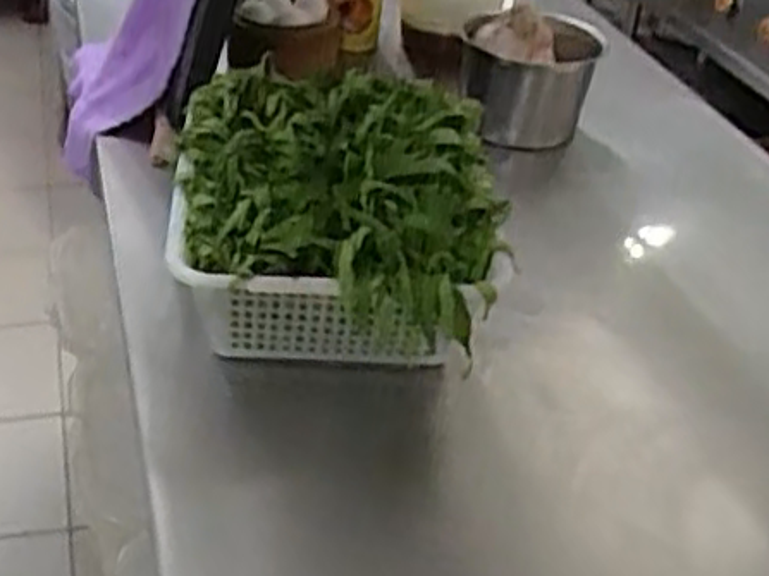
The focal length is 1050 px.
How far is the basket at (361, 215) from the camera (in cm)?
91.4
